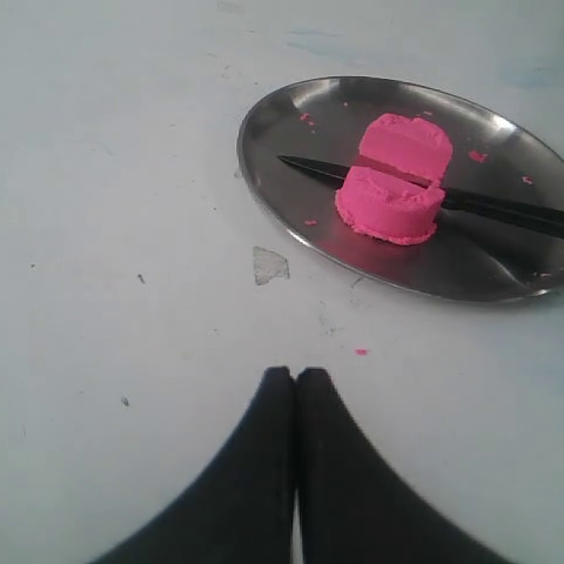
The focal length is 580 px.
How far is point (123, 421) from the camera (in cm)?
23.7
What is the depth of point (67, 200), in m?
0.336
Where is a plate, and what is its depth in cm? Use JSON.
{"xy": [476, 259], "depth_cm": 35.9}
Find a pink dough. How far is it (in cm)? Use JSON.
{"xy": [382, 206], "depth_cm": 35.3}
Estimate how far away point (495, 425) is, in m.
0.267
